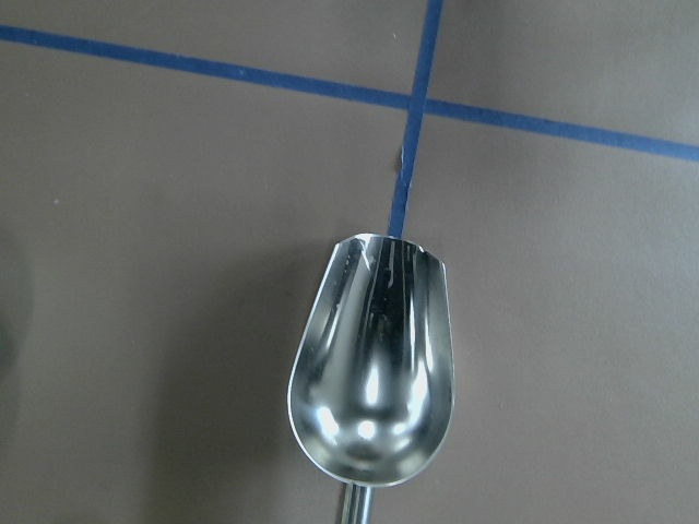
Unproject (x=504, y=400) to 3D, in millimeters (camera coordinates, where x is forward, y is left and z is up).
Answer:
(336, -102, -93)

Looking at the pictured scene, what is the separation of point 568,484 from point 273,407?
0.665 feet

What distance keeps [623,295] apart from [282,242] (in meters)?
0.230

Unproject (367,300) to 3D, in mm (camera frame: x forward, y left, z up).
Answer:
(315, -10, -25)

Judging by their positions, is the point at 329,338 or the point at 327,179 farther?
the point at 327,179

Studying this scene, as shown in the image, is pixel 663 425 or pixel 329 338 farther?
pixel 663 425

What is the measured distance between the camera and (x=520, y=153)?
33.7 centimetres

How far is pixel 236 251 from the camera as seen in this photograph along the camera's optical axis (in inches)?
13.23

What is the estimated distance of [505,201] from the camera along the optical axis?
13.25 inches

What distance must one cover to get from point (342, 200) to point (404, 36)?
0.384 feet

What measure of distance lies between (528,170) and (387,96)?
0.348 feet

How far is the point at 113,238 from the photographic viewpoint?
33.6 centimetres

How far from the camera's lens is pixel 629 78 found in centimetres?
33.7

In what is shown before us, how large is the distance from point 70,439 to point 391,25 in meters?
0.349

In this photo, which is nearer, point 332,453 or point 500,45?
point 332,453

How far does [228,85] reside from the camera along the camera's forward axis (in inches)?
13.26

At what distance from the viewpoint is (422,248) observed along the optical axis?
1.083 feet

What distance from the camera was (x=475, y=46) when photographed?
33.7cm

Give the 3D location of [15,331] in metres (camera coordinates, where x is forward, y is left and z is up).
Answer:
(0.335, 0.223, -0.047)

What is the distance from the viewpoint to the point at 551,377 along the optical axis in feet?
1.102

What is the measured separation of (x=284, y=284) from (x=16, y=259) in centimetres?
17.9
